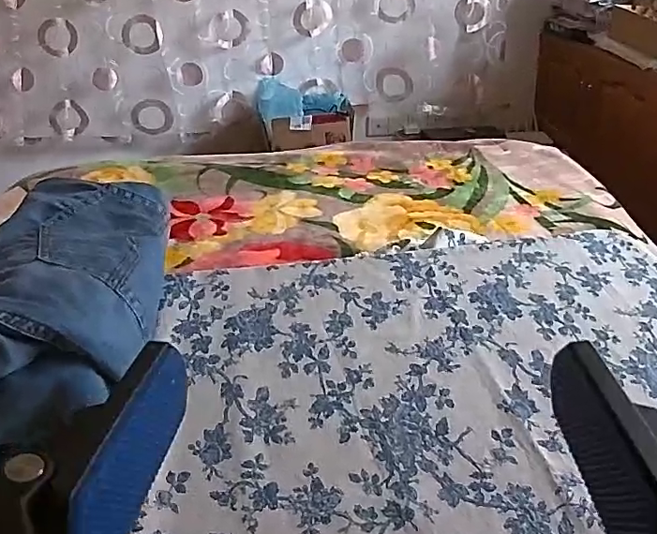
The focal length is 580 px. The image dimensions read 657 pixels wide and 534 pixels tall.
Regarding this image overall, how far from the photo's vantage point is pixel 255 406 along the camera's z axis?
0.414 m

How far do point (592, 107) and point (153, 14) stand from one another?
1606 mm

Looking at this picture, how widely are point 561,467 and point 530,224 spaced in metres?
0.866

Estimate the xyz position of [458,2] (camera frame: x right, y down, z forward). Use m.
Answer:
(0.482, -0.987, 1.979)

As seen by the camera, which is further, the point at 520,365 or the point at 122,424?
the point at 520,365

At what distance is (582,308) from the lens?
0.502 m

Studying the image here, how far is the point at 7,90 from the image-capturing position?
1.830 meters

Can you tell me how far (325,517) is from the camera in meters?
0.329

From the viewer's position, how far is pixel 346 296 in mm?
529

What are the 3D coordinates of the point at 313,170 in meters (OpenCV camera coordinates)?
(-0.037, -0.230, 1.372)

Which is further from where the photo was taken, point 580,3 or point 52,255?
point 580,3

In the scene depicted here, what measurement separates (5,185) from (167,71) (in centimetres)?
79.6

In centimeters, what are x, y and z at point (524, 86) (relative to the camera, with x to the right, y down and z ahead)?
(79.5, -72.7, 219.1)

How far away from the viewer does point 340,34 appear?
6.514ft

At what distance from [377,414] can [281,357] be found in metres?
0.096

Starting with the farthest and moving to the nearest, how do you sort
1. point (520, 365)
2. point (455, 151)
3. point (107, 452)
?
point (455, 151) > point (520, 365) > point (107, 452)

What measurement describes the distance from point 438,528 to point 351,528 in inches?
1.99

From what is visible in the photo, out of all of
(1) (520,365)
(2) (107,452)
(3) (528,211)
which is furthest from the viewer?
(3) (528,211)

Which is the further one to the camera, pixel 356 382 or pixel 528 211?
pixel 528 211

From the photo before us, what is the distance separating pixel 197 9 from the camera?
184.1 centimetres

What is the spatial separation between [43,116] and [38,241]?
1.773 m

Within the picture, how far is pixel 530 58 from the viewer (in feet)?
7.022

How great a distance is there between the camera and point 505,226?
114.5 centimetres
